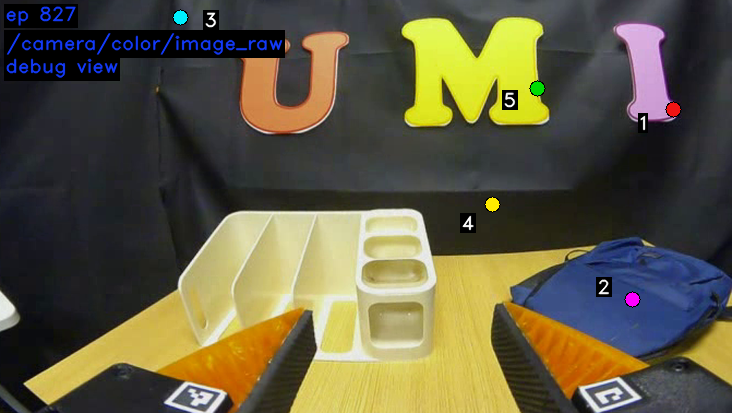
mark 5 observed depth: 26.9 in
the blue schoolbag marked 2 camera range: 15.0 in
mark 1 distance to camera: 21.9 in
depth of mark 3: 31.1 in
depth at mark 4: 30.3 in
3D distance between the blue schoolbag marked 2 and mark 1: 22.6 in
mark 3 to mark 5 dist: 40.9 in
